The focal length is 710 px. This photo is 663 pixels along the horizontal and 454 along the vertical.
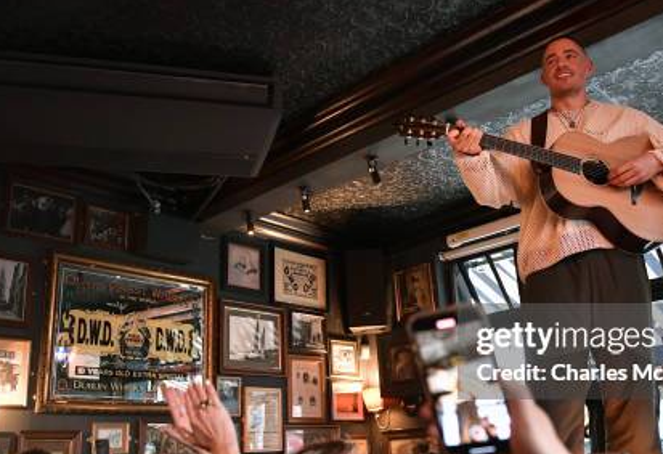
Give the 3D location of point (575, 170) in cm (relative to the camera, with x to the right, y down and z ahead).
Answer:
(76, -17, 217)

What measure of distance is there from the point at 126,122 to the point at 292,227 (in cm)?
265

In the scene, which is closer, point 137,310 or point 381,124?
point 381,124

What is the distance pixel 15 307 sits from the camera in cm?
430

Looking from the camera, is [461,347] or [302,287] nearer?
[461,347]

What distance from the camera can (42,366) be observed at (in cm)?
429

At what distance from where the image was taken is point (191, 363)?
16.6ft

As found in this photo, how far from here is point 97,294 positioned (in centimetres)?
467

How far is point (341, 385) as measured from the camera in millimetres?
6054

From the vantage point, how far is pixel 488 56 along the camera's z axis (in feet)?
11.2

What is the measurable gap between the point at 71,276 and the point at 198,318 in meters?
0.98

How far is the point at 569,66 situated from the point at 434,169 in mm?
2954

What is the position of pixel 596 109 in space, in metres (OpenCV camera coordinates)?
(0.87, -0.38, 2.28)

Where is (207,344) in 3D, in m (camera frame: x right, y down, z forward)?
(-0.89, 0.85, 5.17)

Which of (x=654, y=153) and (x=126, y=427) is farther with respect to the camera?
(x=126, y=427)

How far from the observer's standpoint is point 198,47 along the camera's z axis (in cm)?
356

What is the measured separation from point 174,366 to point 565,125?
3.48 meters

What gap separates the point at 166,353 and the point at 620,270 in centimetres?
360

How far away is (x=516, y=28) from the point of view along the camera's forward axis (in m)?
3.32

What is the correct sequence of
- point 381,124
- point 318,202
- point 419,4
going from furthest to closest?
point 318,202 → point 381,124 → point 419,4

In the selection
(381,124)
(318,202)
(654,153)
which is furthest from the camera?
(318,202)

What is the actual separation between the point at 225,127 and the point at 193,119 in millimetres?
164

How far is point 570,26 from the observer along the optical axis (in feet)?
10.3
